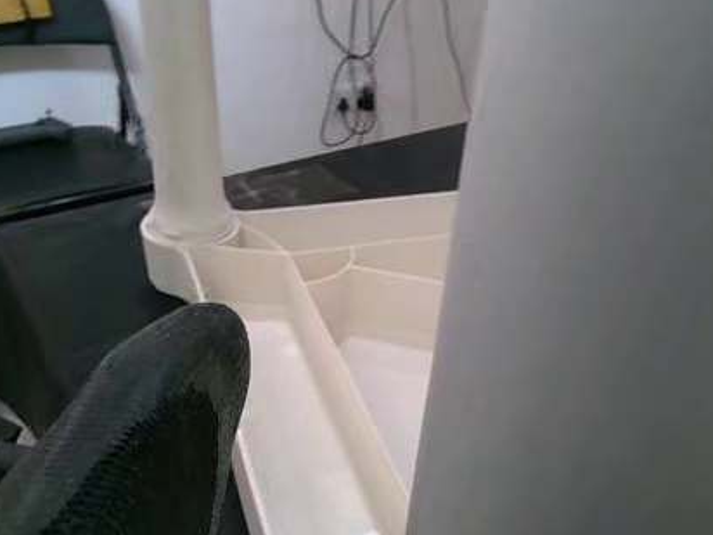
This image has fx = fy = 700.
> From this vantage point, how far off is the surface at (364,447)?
28.1 centimeters
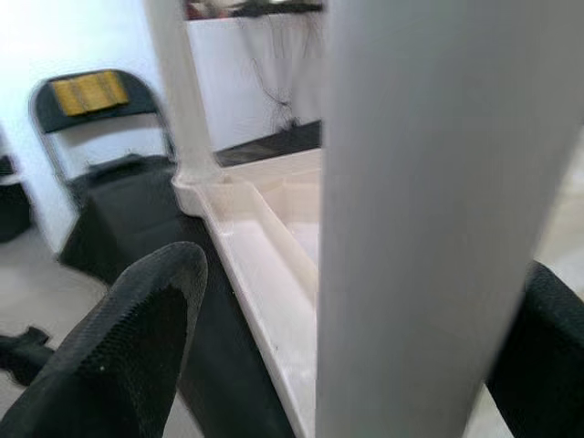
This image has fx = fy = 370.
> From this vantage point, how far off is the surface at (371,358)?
6.4 centimeters
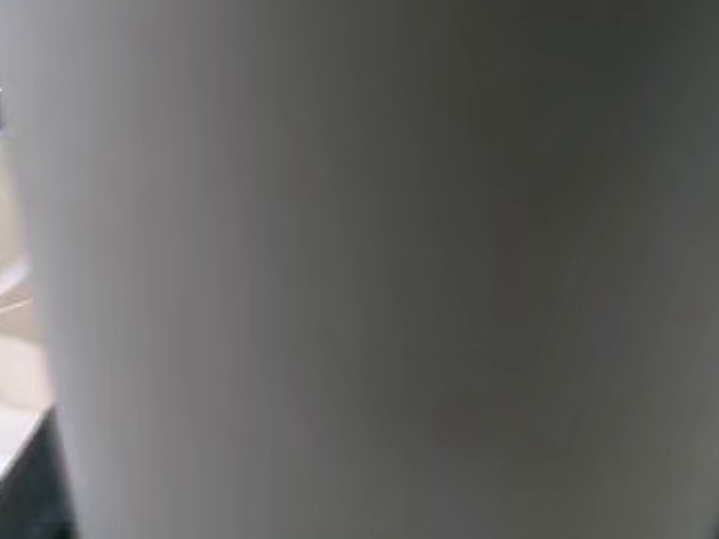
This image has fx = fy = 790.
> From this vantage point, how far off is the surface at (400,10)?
4.5 centimeters
